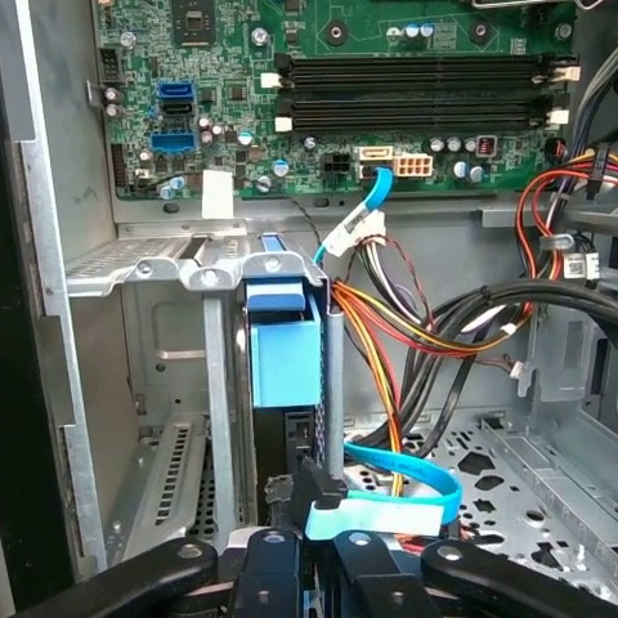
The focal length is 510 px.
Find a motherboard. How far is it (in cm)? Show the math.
Pixel: (298, 97)
Endpoints: (103, 99), (567, 99)
Apparent size = 567 - 103 = 464 px
Actual size ≈ 24.1 cm
Depth = focal length * actual size / apparent size = 510 * 24.1 / 464 = 26.5 cm
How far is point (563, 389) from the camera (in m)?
0.276
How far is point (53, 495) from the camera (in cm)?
14.6
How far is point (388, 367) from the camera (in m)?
0.247
